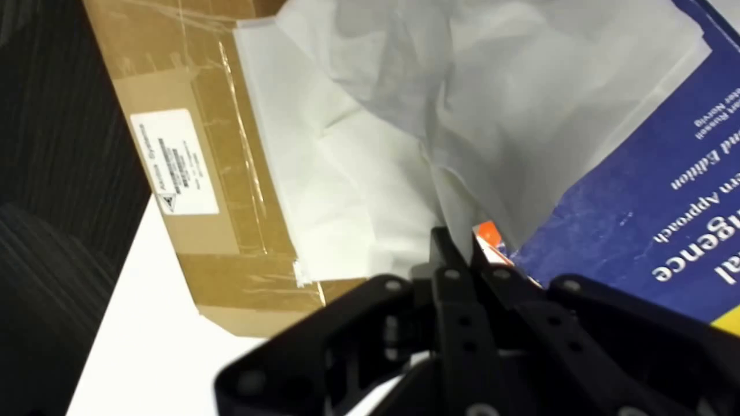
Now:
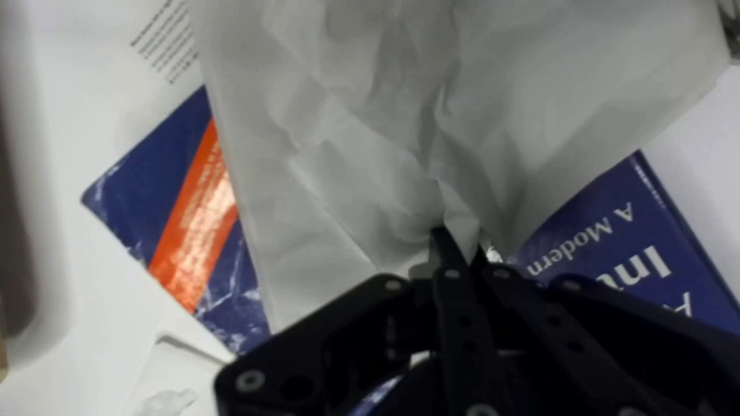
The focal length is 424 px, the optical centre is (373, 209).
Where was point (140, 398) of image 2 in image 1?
hidden
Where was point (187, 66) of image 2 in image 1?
hidden
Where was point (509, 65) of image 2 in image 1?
[697, 66]
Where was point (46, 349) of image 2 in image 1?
hidden
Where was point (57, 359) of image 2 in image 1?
hidden
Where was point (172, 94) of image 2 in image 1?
hidden
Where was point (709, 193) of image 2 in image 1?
out of view
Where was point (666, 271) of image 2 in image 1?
out of view
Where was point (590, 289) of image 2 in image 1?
on the gripper
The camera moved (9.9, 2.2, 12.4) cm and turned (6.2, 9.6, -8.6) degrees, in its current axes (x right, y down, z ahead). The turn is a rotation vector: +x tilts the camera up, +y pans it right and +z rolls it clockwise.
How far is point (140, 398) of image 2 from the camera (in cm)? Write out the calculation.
Match in image 1: hidden, so can't triangulate
Depth: about 23.8 cm
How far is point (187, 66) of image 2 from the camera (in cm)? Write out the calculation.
Match in image 1: hidden, so can't triangulate
Depth: about 18.7 cm
